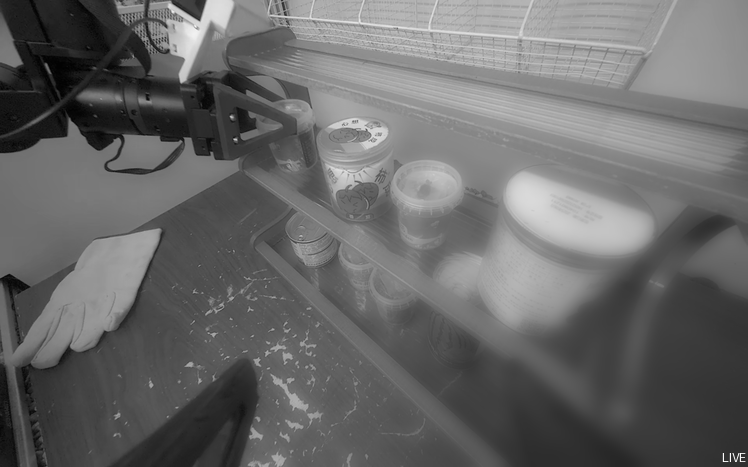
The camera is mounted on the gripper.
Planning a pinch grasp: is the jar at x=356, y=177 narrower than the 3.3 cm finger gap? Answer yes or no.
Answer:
no
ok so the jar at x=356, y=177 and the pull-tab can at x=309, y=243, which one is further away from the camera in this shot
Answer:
the pull-tab can
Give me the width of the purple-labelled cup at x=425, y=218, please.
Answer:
6.1 cm
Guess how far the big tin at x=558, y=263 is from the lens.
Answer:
15.6 cm
